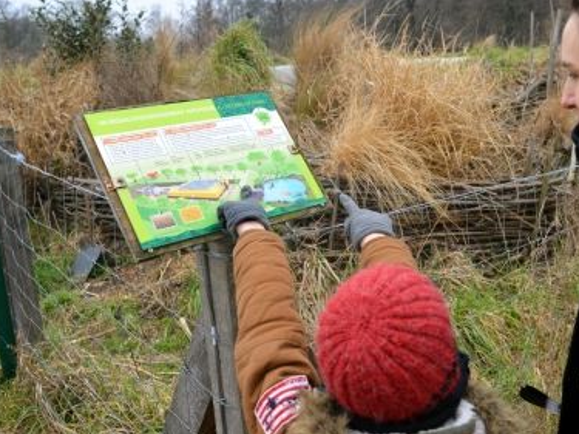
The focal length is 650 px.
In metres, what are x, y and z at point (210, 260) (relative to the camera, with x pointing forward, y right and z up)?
(1.65, -0.19, -0.11)

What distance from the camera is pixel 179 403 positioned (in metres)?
2.04

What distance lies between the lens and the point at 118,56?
775 centimetres

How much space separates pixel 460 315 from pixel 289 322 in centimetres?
241

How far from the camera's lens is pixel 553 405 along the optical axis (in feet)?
5.16

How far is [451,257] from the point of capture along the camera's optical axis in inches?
172

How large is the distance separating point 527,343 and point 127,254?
3641 millimetres

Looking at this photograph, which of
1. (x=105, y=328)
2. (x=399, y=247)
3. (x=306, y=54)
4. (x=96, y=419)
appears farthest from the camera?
(x=306, y=54)

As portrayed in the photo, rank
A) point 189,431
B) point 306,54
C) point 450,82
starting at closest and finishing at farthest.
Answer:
1. point 189,431
2. point 450,82
3. point 306,54

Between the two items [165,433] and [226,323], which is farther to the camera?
[165,433]

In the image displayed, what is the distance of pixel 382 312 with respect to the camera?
1.05 metres

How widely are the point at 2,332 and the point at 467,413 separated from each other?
2808 millimetres

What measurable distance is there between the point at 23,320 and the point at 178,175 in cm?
201

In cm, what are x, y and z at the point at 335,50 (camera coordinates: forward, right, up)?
(677, 48, 172)

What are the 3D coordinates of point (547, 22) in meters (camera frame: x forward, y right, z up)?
(11.67, 4.72, 3.57)

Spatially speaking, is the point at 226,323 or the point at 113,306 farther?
the point at 113,306

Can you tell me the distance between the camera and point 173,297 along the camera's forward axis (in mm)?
4562

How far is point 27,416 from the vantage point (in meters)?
3.26

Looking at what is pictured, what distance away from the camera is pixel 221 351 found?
1696 millimetres

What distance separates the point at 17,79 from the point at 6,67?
0.69 metres

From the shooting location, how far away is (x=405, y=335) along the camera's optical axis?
1.03 metres

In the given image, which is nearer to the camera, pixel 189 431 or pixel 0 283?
pixel 189 431

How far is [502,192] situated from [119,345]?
2776mm
